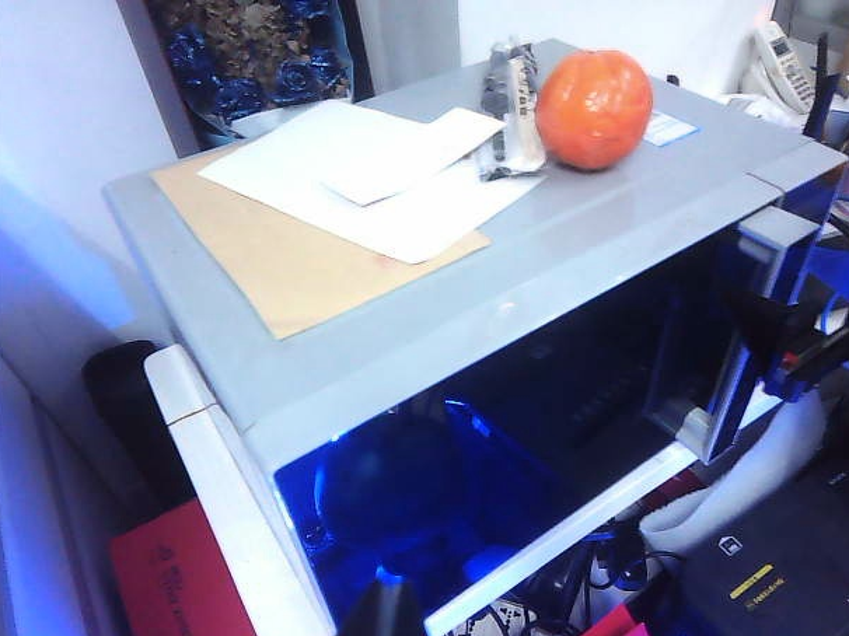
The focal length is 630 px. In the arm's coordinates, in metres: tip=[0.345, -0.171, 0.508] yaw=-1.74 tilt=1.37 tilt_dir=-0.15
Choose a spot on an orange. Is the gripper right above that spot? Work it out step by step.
Orange: at (594, 107)
Where the gripper would land: below the image
Offset right in the image: about 0.089 m
Offset up in the image: about 0.354 m
Image right, in the arm's axes = (cos(yaw), sin(yaw)) = (cos(-1.74), sin(-1.74)) = (-0.168, -0.986)
Image up, in the arm's axes = (-sin(yaw), cos(yaw)) = (0.986, -0.168)
Move = offset right * image right + offset up * image up = 0.089 * (-0.168, -0.986) + 0.354 * (0.986, -0.168) = (0.334, -0.147) m
New position = tip + move = (0.345, -0.171) + (0.334, -0.147) = (0.679, -0.318) m
Distance to move = sqrt(0.334^2 + (-0.147)^2) = 0.365 m
Lined up (within 0.02 m)? 0.365 >= 0.02, so no
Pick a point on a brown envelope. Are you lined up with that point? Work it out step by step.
Brown envelope: at (279, 258)
Where the gripper would land: below the image
Offset right in the image: about -0.112 m
Offset up in the image: about 0.280 m
Image right, in the arm's axes = (cos(yaw), sin(yaw)) = (cos(-1.74), sin(-1.74)) = (-0.168, -0.986)
Image up, in the arm's axes = (-sin(yaw), cos(yaw)) = (0.986, -0.168)
Move = offset right * image right + offset up * image up = -0.112 * (-0.168, -0.986) + 0.280 * (0.986, -0.168) = (0.295, 0.063) m
New position = tip + move = (0.345, -0.171) + (0.295, 0.063) = (0.640, -0.108) m
Distance to move = sqrt(0.295^2 + 0.063^2) = 0.302 m
Lined up (within 0.02 m)? 0.302 >= 0.02, so no
